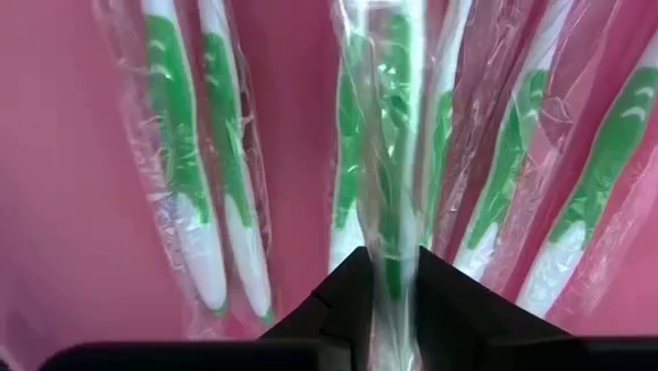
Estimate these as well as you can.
Prompt: The pink tray at (68, 171): left or right of the hand?
Response: left

Prompt: Along the gripper's pointing direction, how far is the fingertip plane from the pink tray at (68, 171)? Report lengths in centimetres.
Response: 2.1 cm

